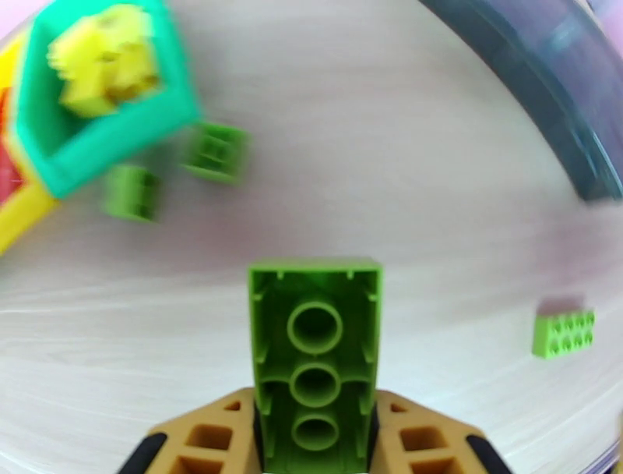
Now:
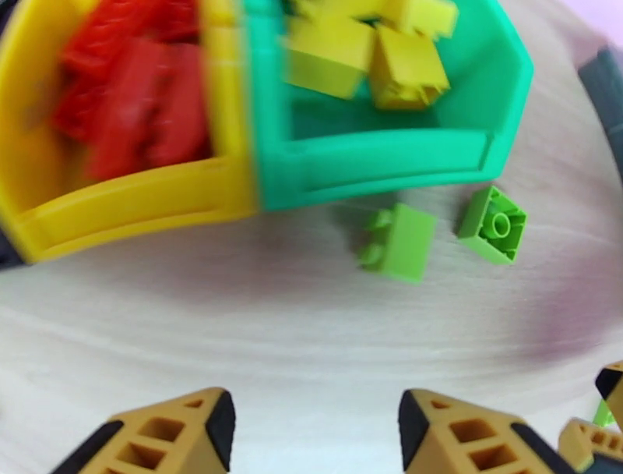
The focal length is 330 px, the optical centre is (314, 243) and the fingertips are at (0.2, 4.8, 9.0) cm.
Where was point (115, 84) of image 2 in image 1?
out of view
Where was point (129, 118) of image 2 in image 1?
[6, 175]
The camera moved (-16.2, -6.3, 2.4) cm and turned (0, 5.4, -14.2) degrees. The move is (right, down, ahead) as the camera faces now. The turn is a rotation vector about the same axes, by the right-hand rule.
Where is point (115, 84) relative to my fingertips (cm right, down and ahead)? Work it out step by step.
In image 1: out of view, so can't triangulate
Depth by eye ≈ 10.4 cm
Right of the camera ≈ -8.3 cm
Down from the camera ≈ -6.6 cm
From the fingertips = (right, down, depth) − fingertips = (-8.3, -6.6, 10.4) − (0.2, 4.8, 9.0) = (-8.5, -11.4, 1.4) cm
Between the fingers? no
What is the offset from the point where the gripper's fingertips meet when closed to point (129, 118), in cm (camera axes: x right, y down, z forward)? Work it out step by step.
In image 1: (6, 175)
Lens distortion: too large to triangulate
Depth by eye ≈ 11.3 cm
Right of the camera ≈ -7.8 cm
Down from the camera ≈ -5.2 cm
From the fingertips = (right, down, depth) − fingertips = (-7.8, -5.2, 11.3) − (0.2, 4.8, 9.0) = (-8.0, -10.0, 2.3) cm
Between the fingers? no
